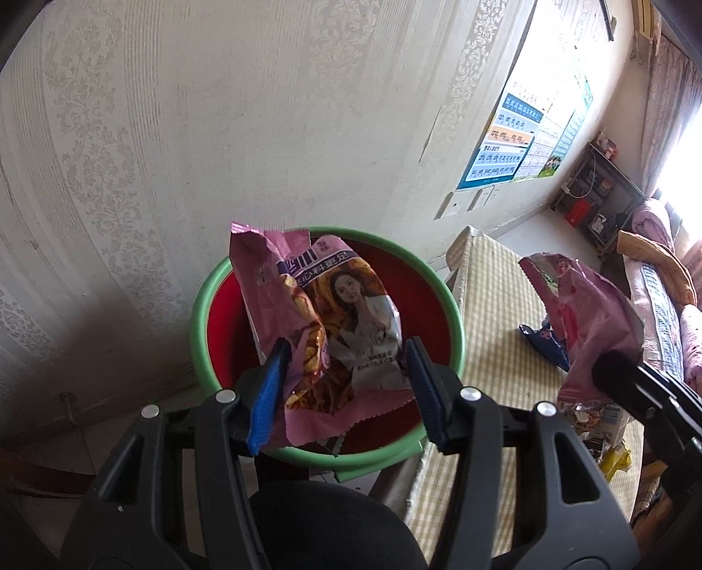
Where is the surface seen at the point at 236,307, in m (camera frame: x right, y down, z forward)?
(-0.120, 0.033, 0.269)

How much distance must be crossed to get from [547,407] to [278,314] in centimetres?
11.4

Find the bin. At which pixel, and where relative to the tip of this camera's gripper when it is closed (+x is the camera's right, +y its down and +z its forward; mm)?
(211, 303), offset (-117, -12, 78)

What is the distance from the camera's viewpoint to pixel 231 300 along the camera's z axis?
0.25 m

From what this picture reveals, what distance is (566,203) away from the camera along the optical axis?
1.75 m

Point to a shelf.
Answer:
(597, 193)

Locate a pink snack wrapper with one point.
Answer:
(325,325)

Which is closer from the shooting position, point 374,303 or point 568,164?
point 374,303

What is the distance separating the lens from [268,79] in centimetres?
20.8

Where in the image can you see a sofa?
(663, 281)

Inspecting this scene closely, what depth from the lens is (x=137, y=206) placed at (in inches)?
8.66

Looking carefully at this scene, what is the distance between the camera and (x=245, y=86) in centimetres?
20.1

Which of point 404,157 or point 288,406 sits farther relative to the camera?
point 404,157

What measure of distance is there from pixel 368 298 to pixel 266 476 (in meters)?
0.44

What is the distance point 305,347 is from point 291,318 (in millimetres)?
15

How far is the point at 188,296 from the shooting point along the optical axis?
36.6cm

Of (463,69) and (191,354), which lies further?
(463,69)

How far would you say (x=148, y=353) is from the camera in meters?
0.39

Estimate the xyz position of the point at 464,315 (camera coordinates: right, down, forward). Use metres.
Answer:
(0.135, 0.046, 0.295)

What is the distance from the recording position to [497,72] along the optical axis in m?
0.35

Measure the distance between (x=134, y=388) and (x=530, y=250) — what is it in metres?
1.78
